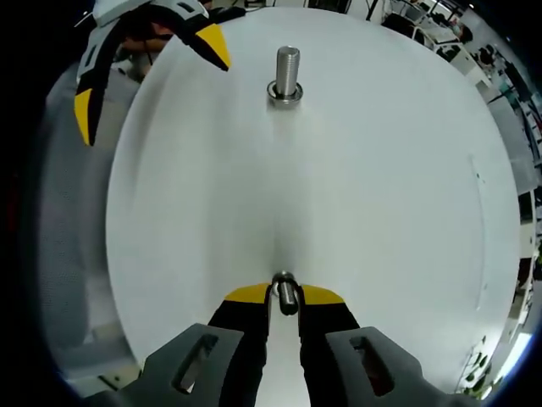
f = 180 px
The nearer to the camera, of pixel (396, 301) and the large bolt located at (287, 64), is the large bolt located at (287, 64).
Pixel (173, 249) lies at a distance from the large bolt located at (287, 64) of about 191 millimeters.
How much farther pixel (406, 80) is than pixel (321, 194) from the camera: 37 millimeters.
